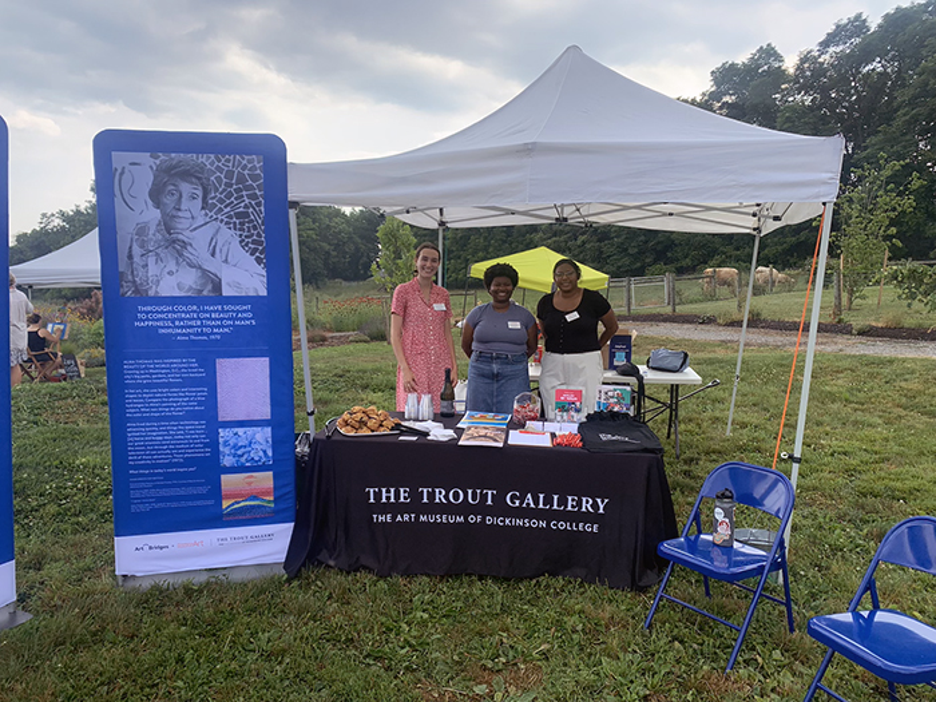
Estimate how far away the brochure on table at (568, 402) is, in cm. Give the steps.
Endpoints: (569, 387), (569, 422)
Physical size: about 20.0 cm
Size in pixels = 422 - 387 = 35 px
Focal length: about 540 px
Depth = focal length * physical size / size in pixels = 540 * 20.0 / 35 = 308.6 cm
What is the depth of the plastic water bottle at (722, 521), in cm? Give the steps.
Endpoints: (724, 488), (723, 547)
Physical size: about 25.1 cm
Size in pixels = sqrt((724 - 723)^2 + (547 - 488)^2) = 59 px
Depth = focal length * physical size / size in pixels = 540 * 25.1 / 59 = 229.7 cm
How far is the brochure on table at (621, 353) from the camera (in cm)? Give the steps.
Endpoints: (617, 333), (616, 369)
Physical size: about 31.9 cm
Size in pixels = sqrt((617 - 616)^2 + (369 - 333)^2) = 36 px
Depth = focal length * physical size / size in pixels = 540 * 31.9 / 36 = 478.5 cm
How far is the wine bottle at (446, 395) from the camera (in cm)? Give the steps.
Endpoints: (447, 367), (447, 417)
Physical size: about 30.4 cm
Size in pixels = 417 - 367 = 50 px
Depth = focal length * physical size / size in pixels = 540 * 30.4 / 50 = 328.3 cm
